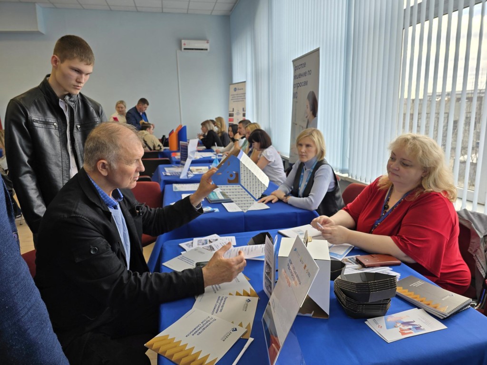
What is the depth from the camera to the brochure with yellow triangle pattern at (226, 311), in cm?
102.1
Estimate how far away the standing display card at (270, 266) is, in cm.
103.7
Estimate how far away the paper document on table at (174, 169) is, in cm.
378.9
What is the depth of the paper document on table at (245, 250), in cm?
141.3
